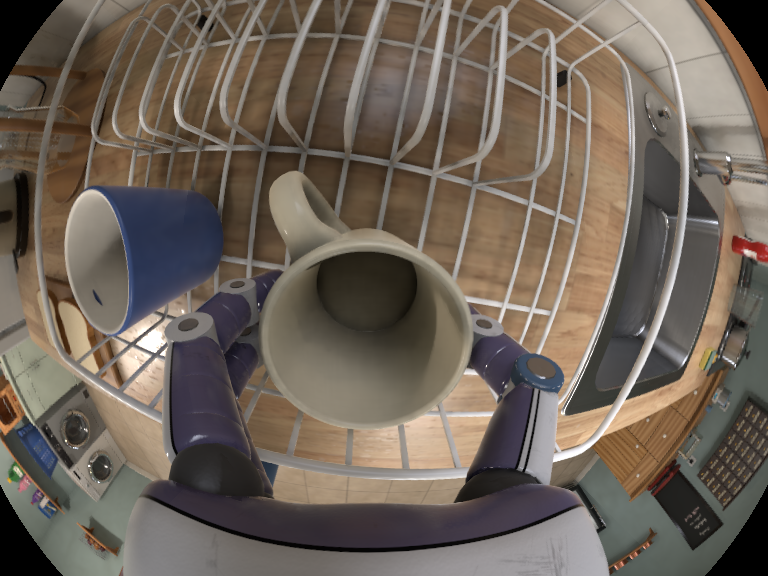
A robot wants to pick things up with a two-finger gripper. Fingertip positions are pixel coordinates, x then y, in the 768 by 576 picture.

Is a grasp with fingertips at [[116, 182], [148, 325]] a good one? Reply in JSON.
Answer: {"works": true}

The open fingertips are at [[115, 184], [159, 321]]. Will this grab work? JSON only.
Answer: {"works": true}

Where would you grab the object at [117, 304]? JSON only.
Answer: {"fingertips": [[122, 177], [146, 324]]}

